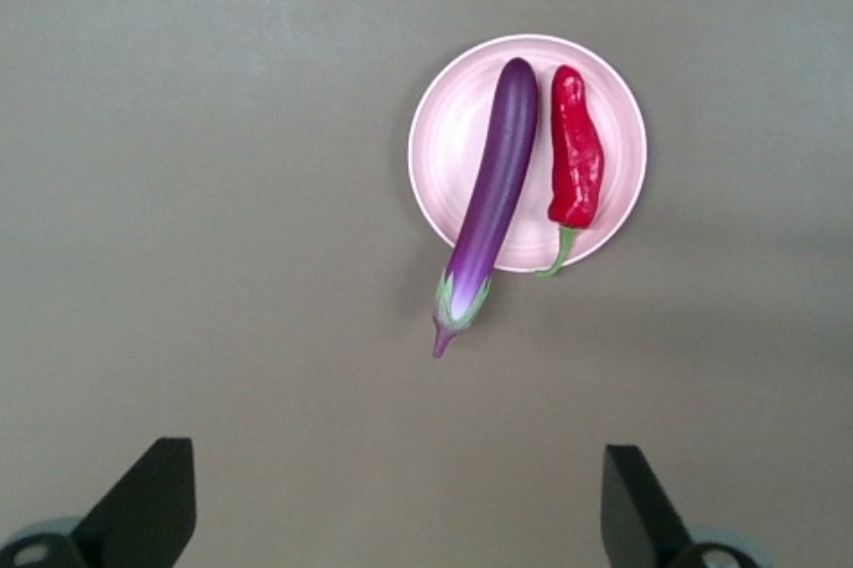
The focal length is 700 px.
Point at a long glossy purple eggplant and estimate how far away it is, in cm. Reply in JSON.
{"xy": [463, 287], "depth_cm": 55.0}
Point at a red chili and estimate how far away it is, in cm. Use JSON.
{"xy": [577, 153], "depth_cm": 55.9}
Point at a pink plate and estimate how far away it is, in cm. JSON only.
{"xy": [450, 120], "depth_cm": 59.4}
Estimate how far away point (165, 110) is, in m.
0.62
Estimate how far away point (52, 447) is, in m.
0.68
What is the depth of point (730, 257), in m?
0.61
